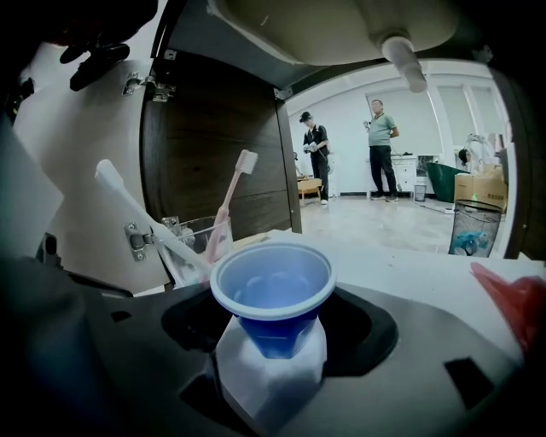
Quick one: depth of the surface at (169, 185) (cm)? 19.8 centimetres
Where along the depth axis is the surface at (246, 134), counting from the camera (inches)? 12.3 inches
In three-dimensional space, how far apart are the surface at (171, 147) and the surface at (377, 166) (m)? 2.858 metres
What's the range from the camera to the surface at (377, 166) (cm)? 191.5 centimetres
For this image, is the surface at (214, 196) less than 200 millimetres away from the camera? nope
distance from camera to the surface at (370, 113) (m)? 2.148 metres
